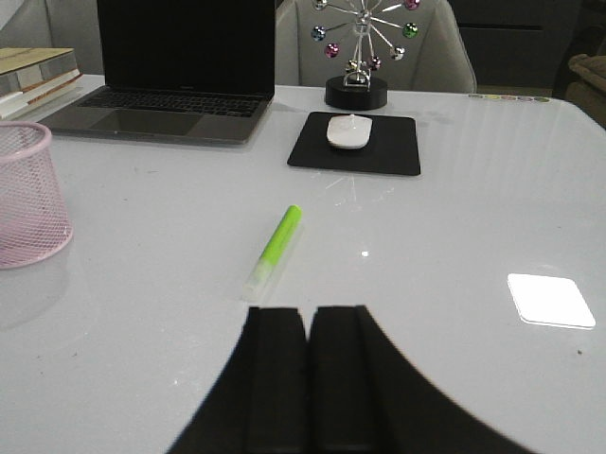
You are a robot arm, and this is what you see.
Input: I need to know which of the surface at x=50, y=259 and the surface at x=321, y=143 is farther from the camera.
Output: Of the surface at x=50, y=259 and the surface at x=321, y=143, the more remote from the camera is the surface at x=321, y=143.
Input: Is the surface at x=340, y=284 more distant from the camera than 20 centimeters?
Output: yep
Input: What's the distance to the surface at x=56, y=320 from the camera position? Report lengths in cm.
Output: Measured from the camera, the surface at x=56, y=320 is 34.6 centimeters away.
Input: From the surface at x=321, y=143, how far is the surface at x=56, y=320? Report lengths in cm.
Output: The segment joining the surface at x=321, y=143 and the surface at x=56, y=320 has a length of 39.8 centimeters.
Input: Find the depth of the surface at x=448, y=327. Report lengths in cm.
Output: The camera depth at the surface at x=448, y=327 is 34.5 centimeters.
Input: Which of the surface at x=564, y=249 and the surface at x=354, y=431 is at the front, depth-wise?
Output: Between the surface at x=354, y=431 and the surface at x=564, y=249, the nearer to the camera turns out to be the surface at x=354, y=431.
